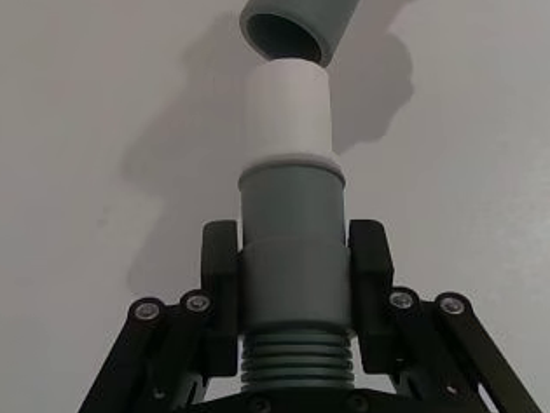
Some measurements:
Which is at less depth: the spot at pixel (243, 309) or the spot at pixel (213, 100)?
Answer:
the spot at pixel (243, 309)
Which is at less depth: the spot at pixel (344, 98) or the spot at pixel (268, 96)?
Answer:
the spot at pixel (268, 96)
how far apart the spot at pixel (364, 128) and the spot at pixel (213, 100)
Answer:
63 millimeters
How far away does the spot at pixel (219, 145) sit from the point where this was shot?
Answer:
275 millimeters
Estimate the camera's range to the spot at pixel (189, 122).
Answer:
280 millimeters
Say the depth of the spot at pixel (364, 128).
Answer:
269 millimeters
